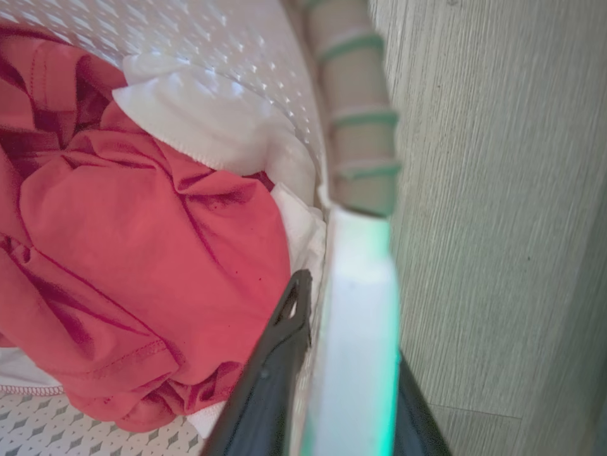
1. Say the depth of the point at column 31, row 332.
About 147 millimetres.
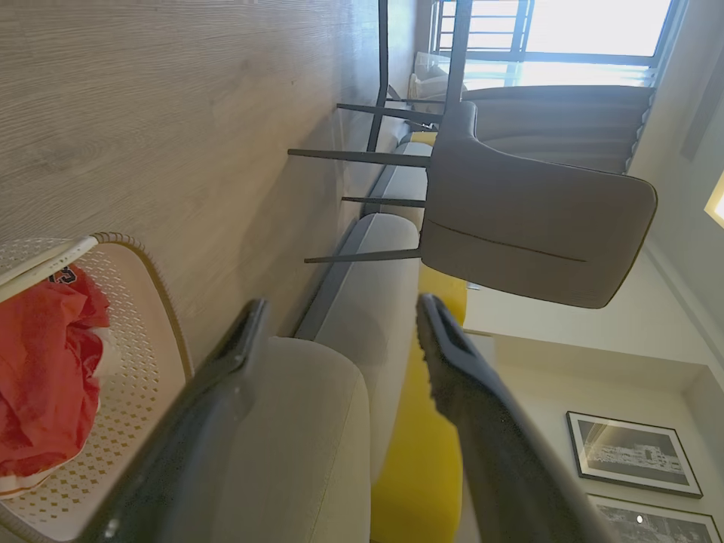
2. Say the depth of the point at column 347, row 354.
About 1101 millimetres.
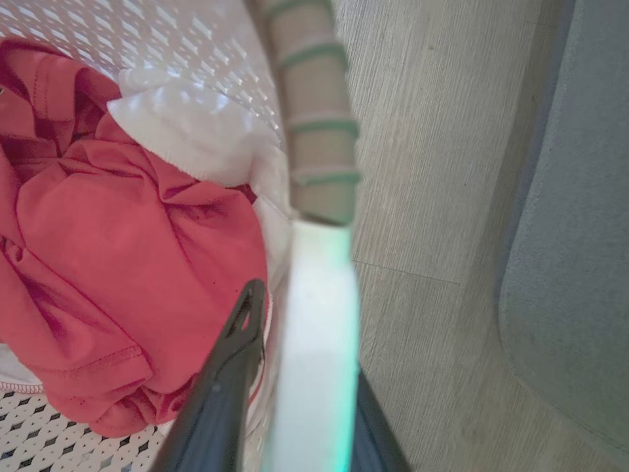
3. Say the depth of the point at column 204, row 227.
About 172 millimetres.
